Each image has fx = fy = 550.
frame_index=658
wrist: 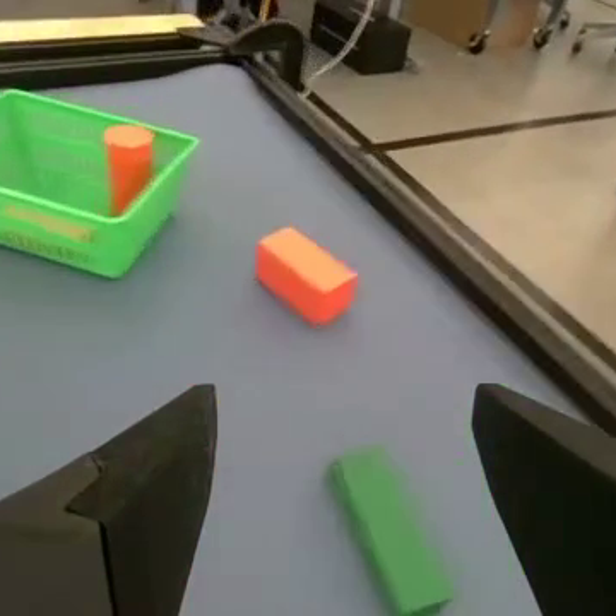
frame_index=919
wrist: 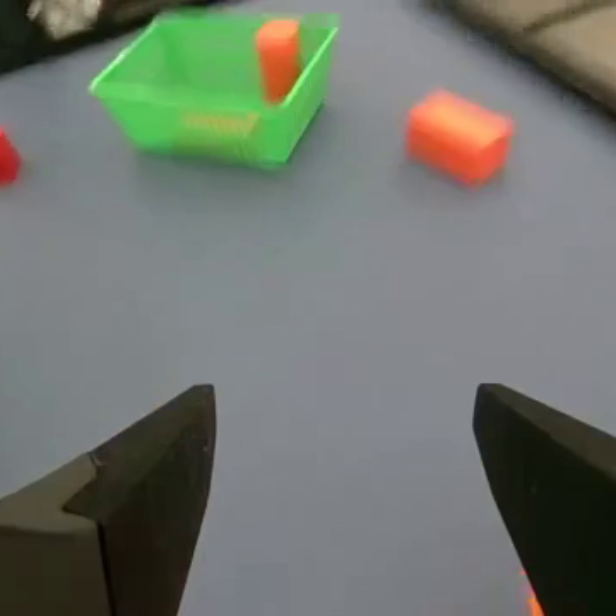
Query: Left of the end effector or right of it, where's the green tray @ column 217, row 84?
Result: left
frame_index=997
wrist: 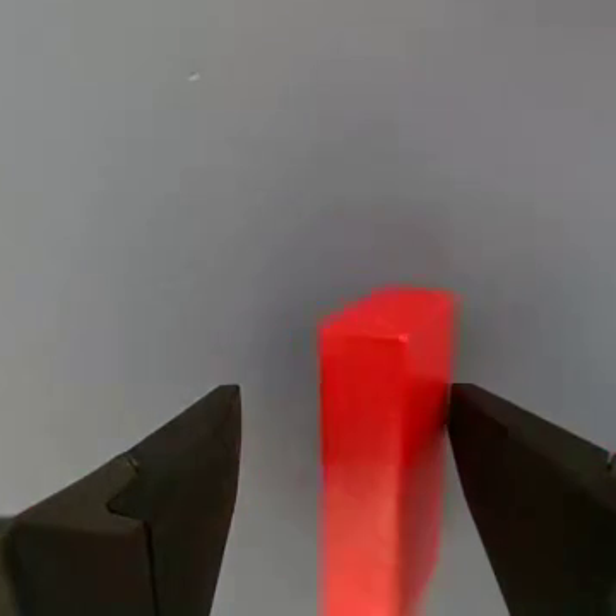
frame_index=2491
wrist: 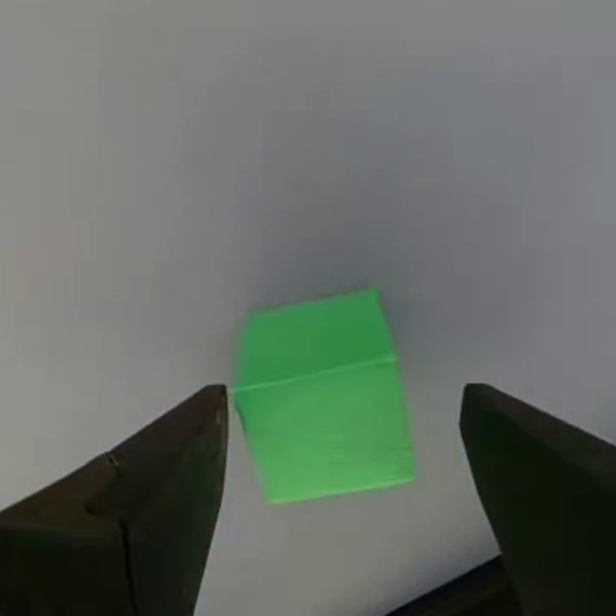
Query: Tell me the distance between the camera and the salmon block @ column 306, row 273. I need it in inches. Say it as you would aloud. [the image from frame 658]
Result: thirteen inches
